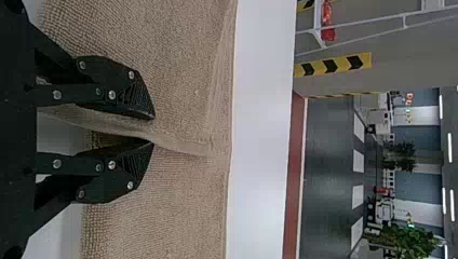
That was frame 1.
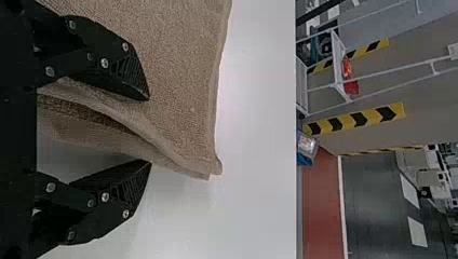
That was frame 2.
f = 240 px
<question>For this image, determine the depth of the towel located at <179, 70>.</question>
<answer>9.7 in</answer>
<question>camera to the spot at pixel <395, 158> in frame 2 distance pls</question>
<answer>214.6 in</answer>
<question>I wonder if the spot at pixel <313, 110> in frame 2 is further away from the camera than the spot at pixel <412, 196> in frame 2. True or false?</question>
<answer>false</answer>
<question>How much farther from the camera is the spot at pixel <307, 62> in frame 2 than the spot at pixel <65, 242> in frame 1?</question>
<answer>92.2 in</answer>
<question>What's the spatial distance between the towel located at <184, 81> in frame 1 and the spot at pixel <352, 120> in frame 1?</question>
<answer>251.3 in</answer>
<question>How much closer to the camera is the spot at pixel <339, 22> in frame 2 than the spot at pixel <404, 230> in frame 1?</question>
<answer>202.4 in</answer>
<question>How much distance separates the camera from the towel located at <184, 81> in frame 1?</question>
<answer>9.7 in</answer>
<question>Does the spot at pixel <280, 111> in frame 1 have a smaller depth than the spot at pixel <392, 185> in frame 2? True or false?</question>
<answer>true</answer>
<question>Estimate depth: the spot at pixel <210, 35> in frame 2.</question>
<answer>11.1 in</answer>
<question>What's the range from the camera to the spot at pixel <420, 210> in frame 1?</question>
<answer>463.7 in</answer>
